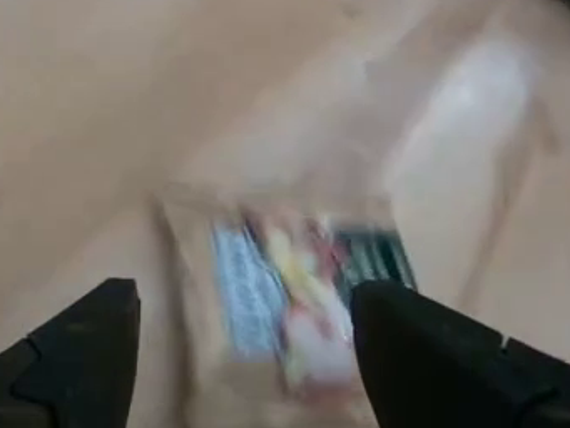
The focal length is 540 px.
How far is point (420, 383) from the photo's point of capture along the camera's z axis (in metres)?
0.084

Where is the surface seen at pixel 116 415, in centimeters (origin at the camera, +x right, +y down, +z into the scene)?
(-2.7, 3.2, 8.3)

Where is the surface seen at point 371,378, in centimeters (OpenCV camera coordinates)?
(1.5, 2.9, 10.0)

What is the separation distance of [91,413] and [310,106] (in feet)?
0.481

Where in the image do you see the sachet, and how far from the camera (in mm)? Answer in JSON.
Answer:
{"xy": [291, 315], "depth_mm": 138}

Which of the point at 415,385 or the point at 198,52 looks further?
the point at 198,52

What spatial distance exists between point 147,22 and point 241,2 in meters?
0.046

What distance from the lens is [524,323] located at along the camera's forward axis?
0.191 metres

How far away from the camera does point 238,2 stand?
8.20 inches

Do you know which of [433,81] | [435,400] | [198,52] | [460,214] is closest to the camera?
[435,400]

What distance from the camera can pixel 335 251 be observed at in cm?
15.8

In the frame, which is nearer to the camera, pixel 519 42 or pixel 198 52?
pixel 198 52

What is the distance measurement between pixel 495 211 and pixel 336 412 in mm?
113

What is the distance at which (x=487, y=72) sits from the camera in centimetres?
27.1

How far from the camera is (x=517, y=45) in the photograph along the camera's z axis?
30.2cm

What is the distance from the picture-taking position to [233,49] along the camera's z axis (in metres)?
0.192

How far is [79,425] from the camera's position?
6.5cm

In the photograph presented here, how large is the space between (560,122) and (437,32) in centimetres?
7.2
